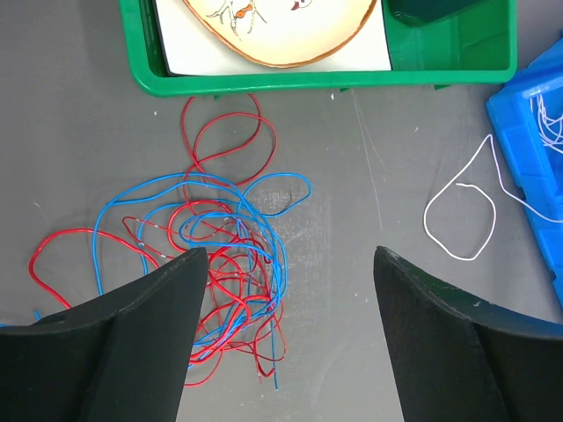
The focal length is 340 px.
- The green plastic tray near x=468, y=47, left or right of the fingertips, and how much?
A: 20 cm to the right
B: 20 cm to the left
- A: 20 cm to the right
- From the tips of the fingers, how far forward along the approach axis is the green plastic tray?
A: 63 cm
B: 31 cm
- B: 31 cm
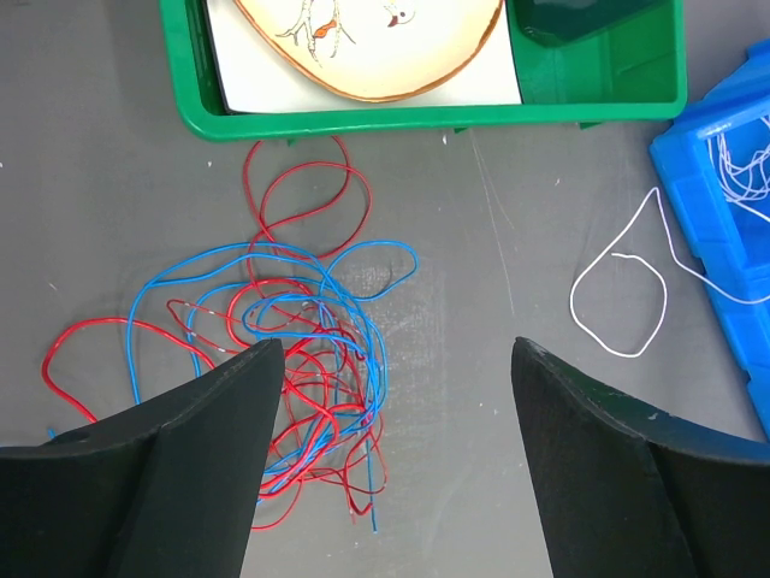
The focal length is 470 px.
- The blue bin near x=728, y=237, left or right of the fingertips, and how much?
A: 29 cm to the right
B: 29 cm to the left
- A: 29 cm to the right
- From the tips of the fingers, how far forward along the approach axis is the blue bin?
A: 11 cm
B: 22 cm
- B: 22 cm
